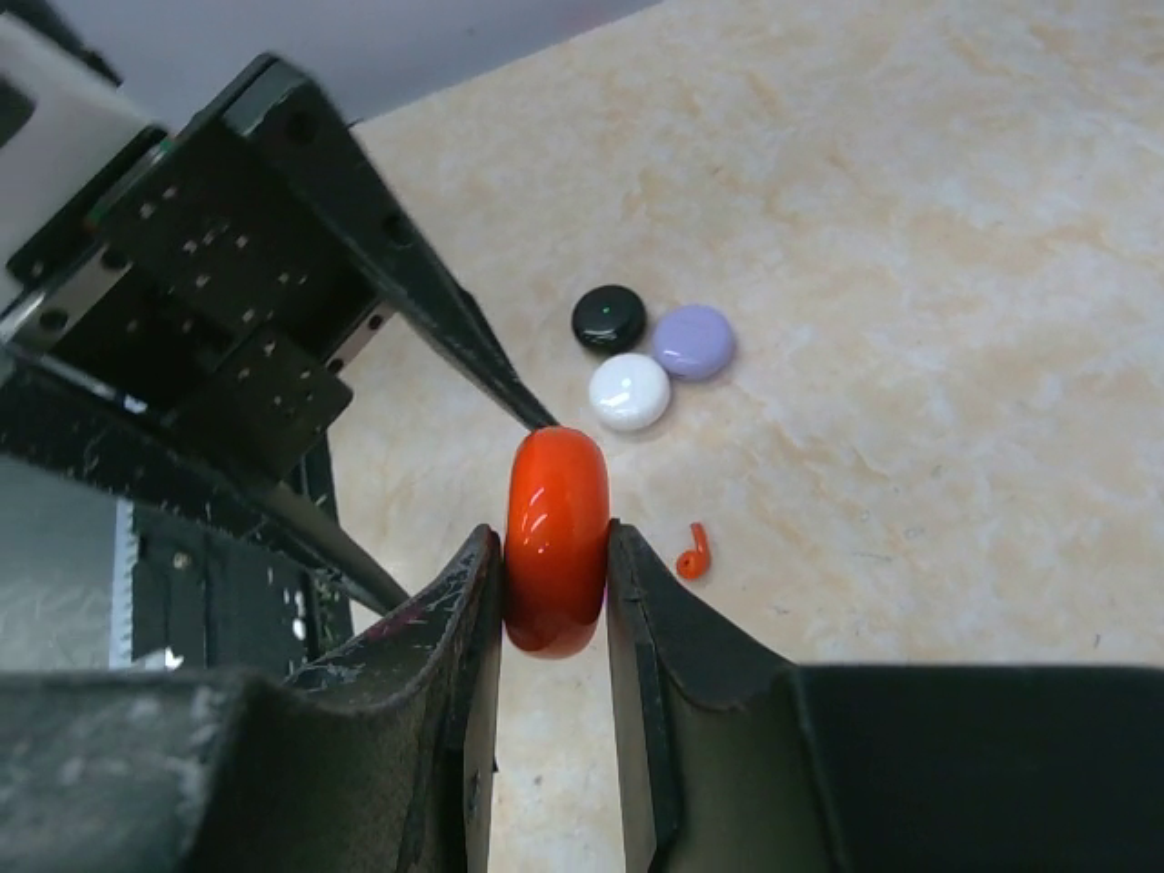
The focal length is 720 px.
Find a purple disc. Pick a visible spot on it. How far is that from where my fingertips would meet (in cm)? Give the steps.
Where the fingertips would meet: pixel (564, 539), depth: about 14.9 cm
Purple disc: pixel (693, 344), depth: about 42.4 cm
Ahead = object depth - fingertip depth = 42.4 - 14.9 = 27.5 cm
Right of the fingertips: about 7.0 cm
Down from the fingertips: about -7.8 cm
Straight-line distance = sqrt(ahead^2 + right^2 + down^2) = sqrt(27.5^2 + 7.0^2 + (-7.8)^2) = 29.4 cm
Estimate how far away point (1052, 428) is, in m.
0.377
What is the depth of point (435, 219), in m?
0.550
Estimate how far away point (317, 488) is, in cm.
46.6
